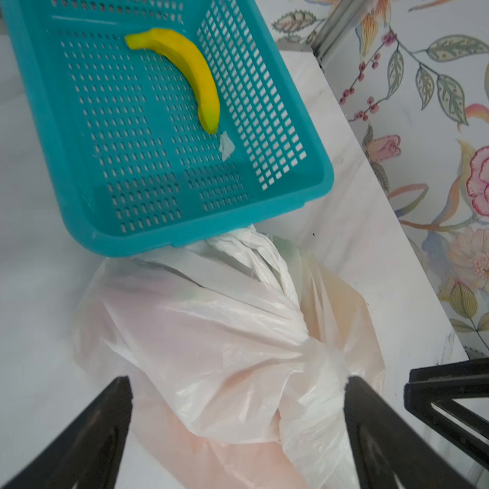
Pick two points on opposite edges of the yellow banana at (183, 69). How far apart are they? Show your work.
Actual size ≈ 13.4 cm
Endpoints: (148, 31), (219, 109)
Apparent size = √((219 − 148)² + (109 − 31)²) = 105 px
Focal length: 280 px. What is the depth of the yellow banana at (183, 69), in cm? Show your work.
Depth = focal length × actual size / apparent size = 280 × 13.4 / 105 = 35.7 cm
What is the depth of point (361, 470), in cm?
8.3
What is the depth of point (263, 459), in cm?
21.6
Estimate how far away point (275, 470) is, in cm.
21.8
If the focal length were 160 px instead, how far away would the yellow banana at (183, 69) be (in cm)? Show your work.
Depth = focal length × actual size / apparent size = 160 × 13.4 / 105 = 20.4 cm
